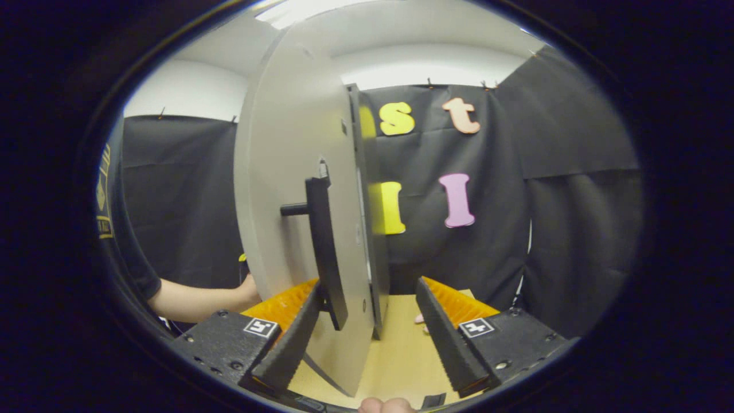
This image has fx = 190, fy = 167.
pixel [227, 209] minus pixel [278, 287] depth: 65 centimetres
pixel [212, 199] minus pixel [266, 143] depth: 62 centimetres
pixel [524, 229] minus pixel [265, 90] depth: 49 centimetres
pixel [278, 287] to pixel [212, 199] straight line: 102 centimetres
camera-to-pixel [399, 130] distance: 78 centimetres
pixel [524, 229] → pixel [227, 209] length: 147 centimetres
